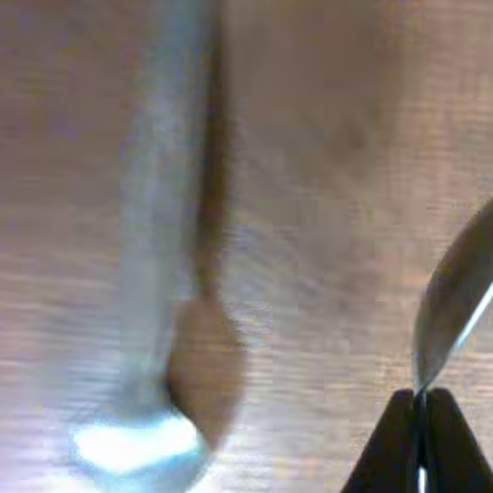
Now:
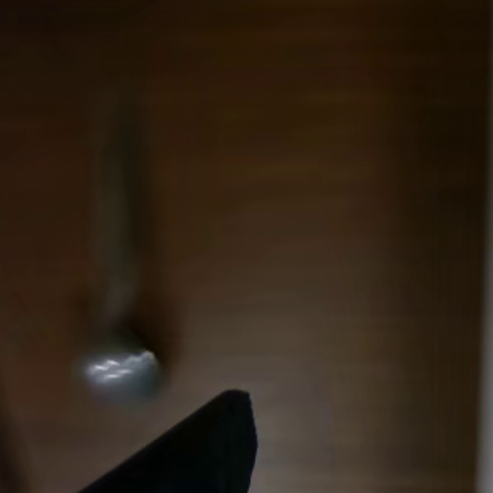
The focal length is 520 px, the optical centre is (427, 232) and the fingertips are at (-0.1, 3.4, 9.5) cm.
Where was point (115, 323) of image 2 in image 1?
[140, 368]
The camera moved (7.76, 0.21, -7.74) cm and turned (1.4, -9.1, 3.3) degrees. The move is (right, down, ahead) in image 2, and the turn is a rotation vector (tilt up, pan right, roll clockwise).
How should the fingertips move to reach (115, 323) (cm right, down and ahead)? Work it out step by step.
Same point in image 1: (140, 368)
Lens distortion: small
Corrected for the turn = (140, 368) rotated by (-1.4, 9.1, -3.3) degrees = (246, 385)
Shift in x = 246 − 115 = 131 px
Pixels from centre = 246 − 427 = -181 px
Depth = (focal length × move right − pixels from centre × move ahead) / shift = (520 × 7.76 − (-181) × (-7.74)) / 131 = (4035.2 − 1400.94) / 131 = 2634.26 / 131 = 20.1 cm
Right of the camera ≈ -12.2 cm
Down from the camera ≈ 3.6 cm
From the fingertips = (right, down, depth) − fingertips = (-12.2, 3.6, 20.1) − (-0.1, 3.4, 9.5) = (-12.1, 0.2, 10.6) cm
Between the fingers? no
